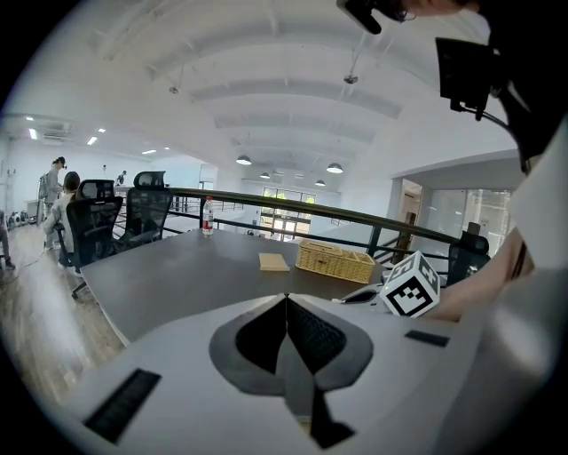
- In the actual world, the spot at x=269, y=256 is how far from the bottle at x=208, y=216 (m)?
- The distance is about 0.445 m.
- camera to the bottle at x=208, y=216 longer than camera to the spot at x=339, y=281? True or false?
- true
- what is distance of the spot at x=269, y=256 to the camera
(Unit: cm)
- Estimated at 60.4 cm.
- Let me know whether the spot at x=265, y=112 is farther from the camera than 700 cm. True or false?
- false
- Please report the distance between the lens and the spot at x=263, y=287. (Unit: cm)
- It's roughly 38.1 cm from the lens.
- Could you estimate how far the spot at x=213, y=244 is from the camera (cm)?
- Somewhere near 62.9 cm.
